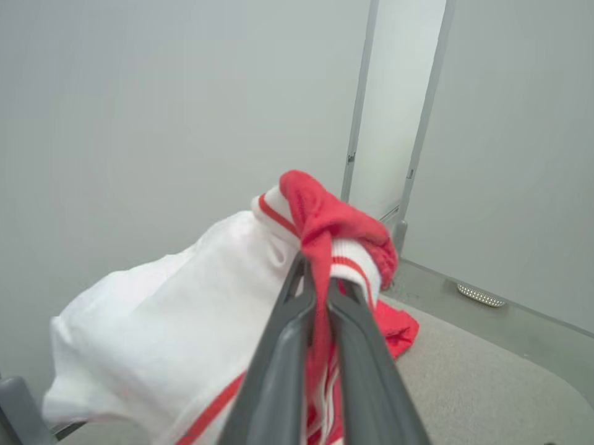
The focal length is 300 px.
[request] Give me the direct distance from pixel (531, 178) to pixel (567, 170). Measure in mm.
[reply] The distance is about 66 mm.
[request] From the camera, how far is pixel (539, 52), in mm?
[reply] Close to 573 mm.
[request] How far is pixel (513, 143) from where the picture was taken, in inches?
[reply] Looks like 25.1 in.
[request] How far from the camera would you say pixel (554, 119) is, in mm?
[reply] Maybe 581 mm.
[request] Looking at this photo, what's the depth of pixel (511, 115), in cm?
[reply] Pixel (511, 115) sits about 62.8 cm away.
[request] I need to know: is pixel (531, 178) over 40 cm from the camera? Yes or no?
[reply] Yes
